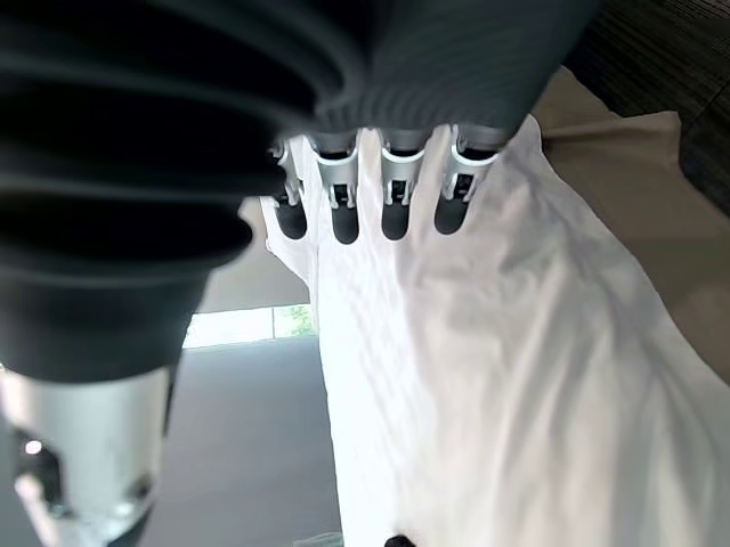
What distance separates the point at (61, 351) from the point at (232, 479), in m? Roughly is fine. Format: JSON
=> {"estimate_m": 1.12}
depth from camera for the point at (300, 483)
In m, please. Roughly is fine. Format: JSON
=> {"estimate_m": 1.02}
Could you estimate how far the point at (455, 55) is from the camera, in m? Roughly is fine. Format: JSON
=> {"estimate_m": 0.07}
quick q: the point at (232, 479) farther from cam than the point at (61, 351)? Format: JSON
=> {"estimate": true}
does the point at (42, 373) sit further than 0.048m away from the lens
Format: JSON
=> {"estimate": true}
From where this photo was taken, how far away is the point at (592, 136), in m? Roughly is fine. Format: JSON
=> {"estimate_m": 0.40}
